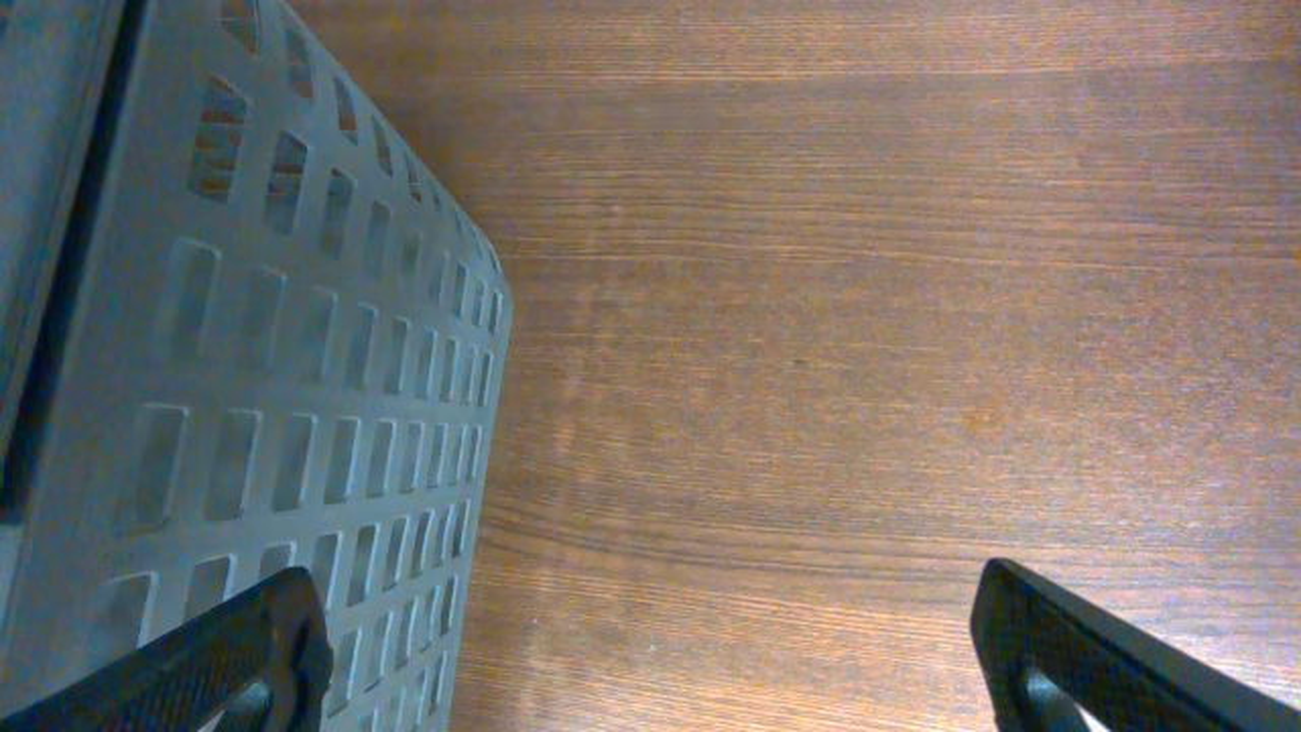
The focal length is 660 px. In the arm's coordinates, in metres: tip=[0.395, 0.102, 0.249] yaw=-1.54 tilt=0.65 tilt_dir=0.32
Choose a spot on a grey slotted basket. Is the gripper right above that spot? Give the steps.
Grey slotted basket: pixel (259, 428)
Going straight down, the gripper lands at: (756, 510)
Error right in the picture ≈ -0.114 m
Error up in the picture ≈ 0.030 m
Picture right, in the arm's axes = (cos(yaw), sin(yaw)) = (cos(-1.54), sin(-1.54)) = (0.031, -1.000)
Picture up, in the arm's axes = (-sin(yaw), cos(yaw)) = (1.000, 0.031)
Move = error right × picture right + error up × picture up = -0.114 × (0.031, -1.000) + 0.030 × (1.000, 0.031) = (0.026, 0.115) m
Goal = tip + move = (0.395, 0.102) + (0.026, 0.115) = (0.421, 0.217) m
Distance to move = √(0.026² + 0.115²) = 0.118 m
Lined up (within 0.02 m)? 0.118 ≥ 0.02, so no
